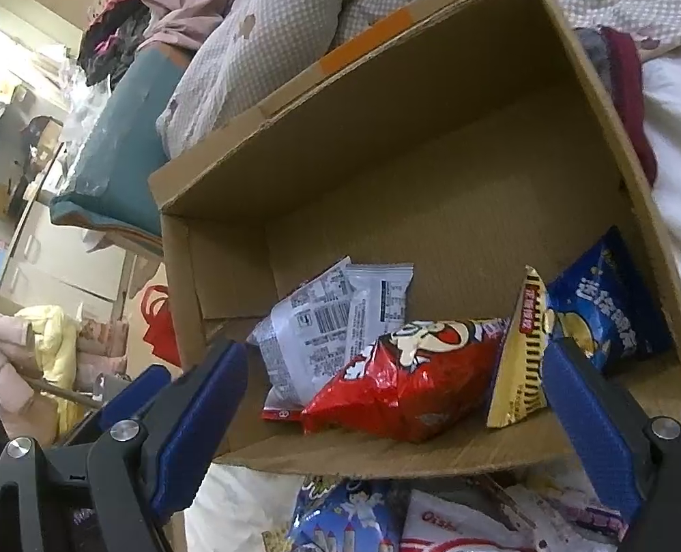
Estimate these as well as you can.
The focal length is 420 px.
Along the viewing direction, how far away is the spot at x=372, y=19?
It's 0.404 m away.

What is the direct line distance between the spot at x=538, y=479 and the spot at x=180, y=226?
0.282 m or so.

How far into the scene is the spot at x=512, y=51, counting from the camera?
0.174 m or so.

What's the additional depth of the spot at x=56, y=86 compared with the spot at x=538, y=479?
2.122 m more distance.

